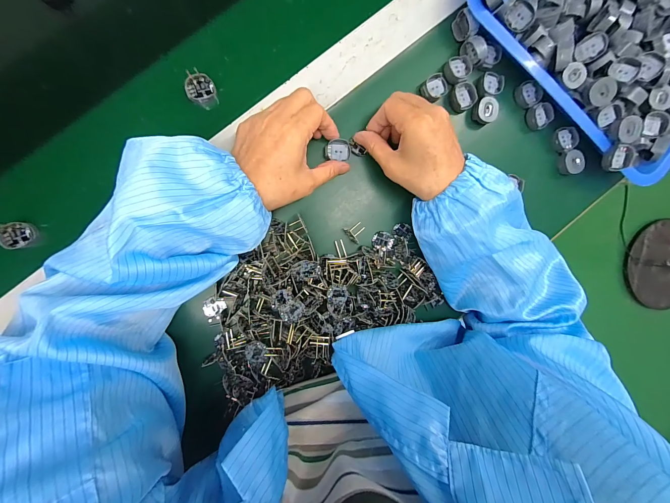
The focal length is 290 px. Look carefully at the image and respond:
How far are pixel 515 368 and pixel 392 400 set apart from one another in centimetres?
11.5

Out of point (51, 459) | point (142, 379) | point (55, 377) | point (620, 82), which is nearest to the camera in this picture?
point (51, 459)

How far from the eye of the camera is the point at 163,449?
24.8 cm

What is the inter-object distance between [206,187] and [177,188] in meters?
0.02

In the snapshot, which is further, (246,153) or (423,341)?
(423,341)

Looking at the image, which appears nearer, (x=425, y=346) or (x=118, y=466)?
(x=118, y=466)

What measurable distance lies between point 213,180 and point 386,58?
9.42 inches

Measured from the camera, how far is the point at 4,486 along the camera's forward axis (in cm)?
16.6

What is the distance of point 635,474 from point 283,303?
27.5 cm

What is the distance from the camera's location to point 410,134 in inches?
10.43

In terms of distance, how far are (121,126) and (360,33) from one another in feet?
0.92

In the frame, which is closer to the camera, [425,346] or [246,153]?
[246,153]

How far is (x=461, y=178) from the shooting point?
10.75 inches

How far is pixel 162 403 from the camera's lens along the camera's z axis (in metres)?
0.27

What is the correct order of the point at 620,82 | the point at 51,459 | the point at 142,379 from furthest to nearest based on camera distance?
the point at 620,82 → the point at 142,379 → the point at 51,459

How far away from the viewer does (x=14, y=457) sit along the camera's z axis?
177 millimetres

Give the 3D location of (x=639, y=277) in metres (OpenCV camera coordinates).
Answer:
(1.285, 0.107, 1.213)

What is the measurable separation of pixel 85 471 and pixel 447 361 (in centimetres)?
28.8

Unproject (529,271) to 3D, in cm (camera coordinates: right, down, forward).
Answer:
(20.3, 2.1, 30.0)

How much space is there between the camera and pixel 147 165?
8.64 inches

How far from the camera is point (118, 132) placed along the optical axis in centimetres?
31.2

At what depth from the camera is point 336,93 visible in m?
0.32

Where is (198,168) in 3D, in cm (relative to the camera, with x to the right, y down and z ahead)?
(-11.0, -6.7, 23.3)
